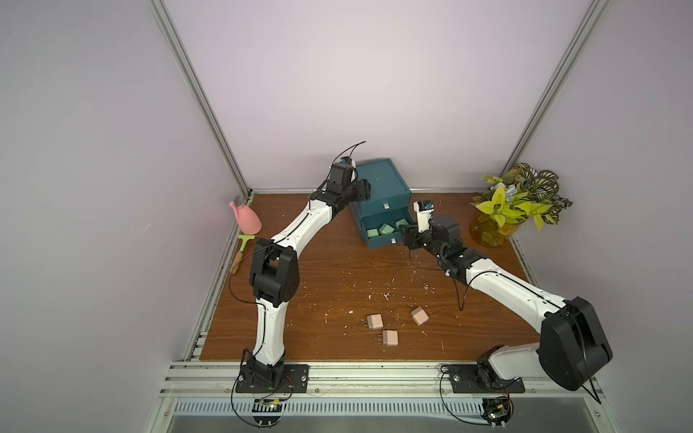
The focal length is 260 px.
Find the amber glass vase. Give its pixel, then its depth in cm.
(497, 223), 80.0 cm
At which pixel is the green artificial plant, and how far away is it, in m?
(522, 192), 0.869 m
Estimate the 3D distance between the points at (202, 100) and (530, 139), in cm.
121.6
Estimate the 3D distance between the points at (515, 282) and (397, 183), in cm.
53.2
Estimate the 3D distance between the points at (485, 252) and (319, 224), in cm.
72.6
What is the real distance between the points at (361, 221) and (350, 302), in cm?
28.4
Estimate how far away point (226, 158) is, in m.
1.096
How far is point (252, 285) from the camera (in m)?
0.570
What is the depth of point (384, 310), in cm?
87.9
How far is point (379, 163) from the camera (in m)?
1.027
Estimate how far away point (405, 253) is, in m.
1.022
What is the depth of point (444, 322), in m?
0.854
